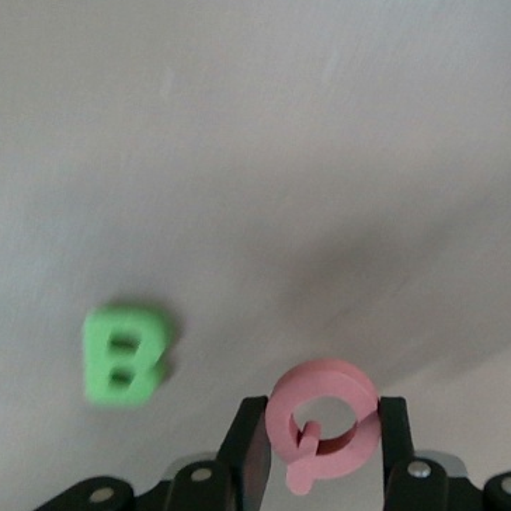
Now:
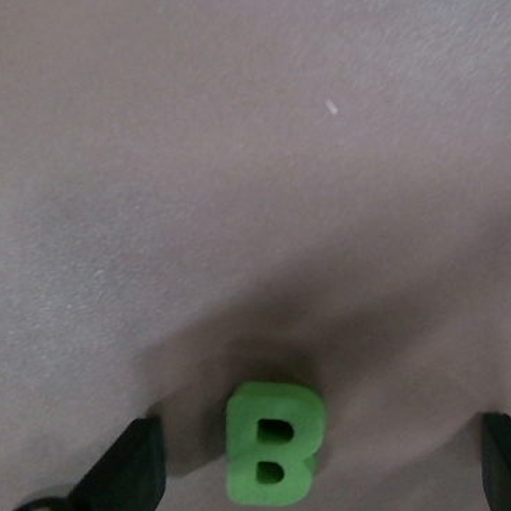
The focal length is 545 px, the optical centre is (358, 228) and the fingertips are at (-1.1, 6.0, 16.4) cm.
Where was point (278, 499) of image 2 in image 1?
[128, 399]
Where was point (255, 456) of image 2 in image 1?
[108, 365]
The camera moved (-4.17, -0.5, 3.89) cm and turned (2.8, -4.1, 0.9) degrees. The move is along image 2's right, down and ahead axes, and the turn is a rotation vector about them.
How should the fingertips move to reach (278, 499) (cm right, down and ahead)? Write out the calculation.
Match in image 1: (128, 399)
Lens distortion: small
Without the rotation = (128, 399) rotated by (-2.8, 4.1, -0.9) degrees = (172, 427)
Shift in x = 172 - 278 = -106 px
Pixels from centre = 172 - 358 = -186 px
Depth = (focal length * move right - pixels from centre * move ahead) / shift = (545 * (-4.17) - (-186) * 3.89) / (-106) = (-2272.65 - (-723.54)) / (-106) = -1549.11 / (-106) = 14.6 cm
Right of the camera = (x - centre x) * depth / focal length = (278 - 358) * 14.6 / 545 = -2.1 cm
Down from the camera = (y - centre y) * depth / focal length = (499 - 228) * 14.6 / 545 = 7.3 cm
Offset = (right, down, depth) - fingertips = (-2.1, 7.3, 14.6) - (-1.1, 6.0, 16.4) = (-1.0, 1.3, -1.8) cm
Would the fingertips close on that exact spot? maybe
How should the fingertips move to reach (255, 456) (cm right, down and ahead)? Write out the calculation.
Match in image 1: (108, 365)
Lens distortion: small
Without the rotation = (108, 365) rotated by (-2.8, 4.1, -0.9) degrees = (153, 393)
Shift in x = 153 - 255 = -102 px
Pixels from centre = 153 - 358 = -205 px
Depth = (focal length * move right - pixels from centre * move ahead) / shift = (545 * (-4.17) - (-205) * 3.89) / (-102) = (-2272.65 - (-797.45)) / (-102) = -1475.2 / (-102) = 14.5 cm
Right of the camera = (x - centre x) * depth / focal length = (255 - 358) * 14.5 / 545 = -2.7 cm
Down from the camera = (y - centre y) * depth / focal length = (456 - 228) * 14.5 / 545 = 6.1 cm
Offset = (right, down, depth) - fingertips = (-2.7, 6.1, 14.5) - (-1.1, 6.0, 16.4) = (-1.6, 0.1, -1.9) cm
Would the fingertips close on that exact spot? yes
